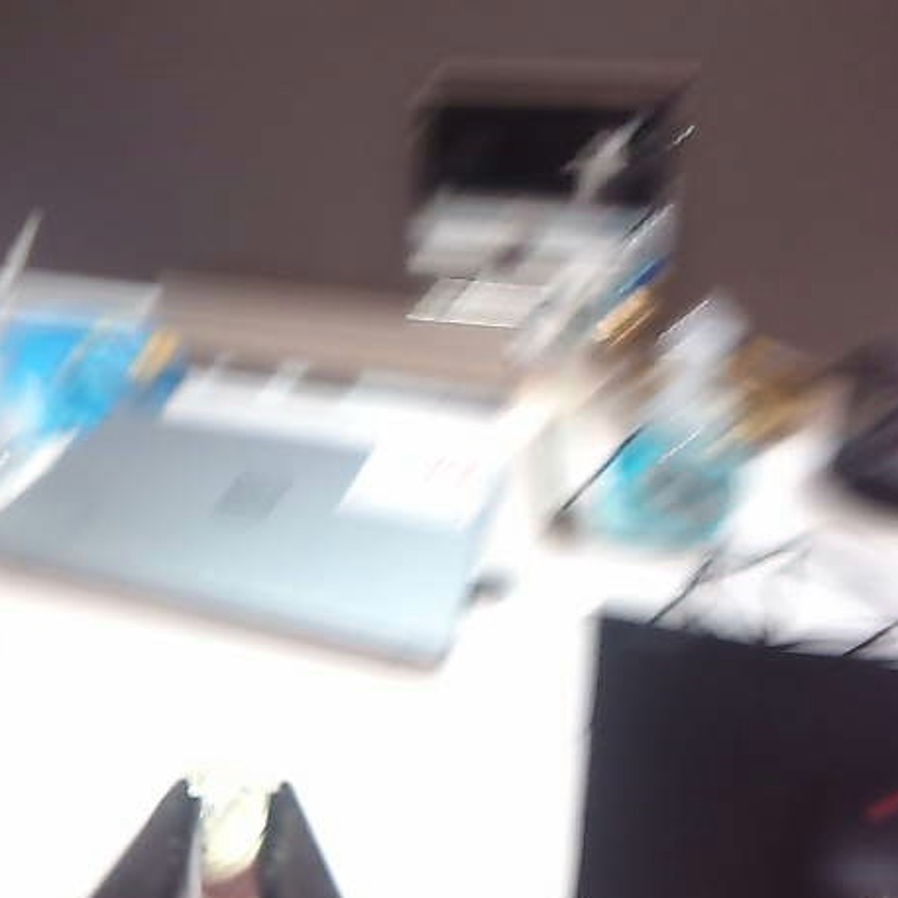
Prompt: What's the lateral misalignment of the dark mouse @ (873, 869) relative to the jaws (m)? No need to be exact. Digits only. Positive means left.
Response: -0.23

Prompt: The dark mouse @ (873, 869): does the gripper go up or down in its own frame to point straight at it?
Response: down

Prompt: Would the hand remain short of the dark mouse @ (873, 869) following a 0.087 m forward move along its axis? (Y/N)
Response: Y

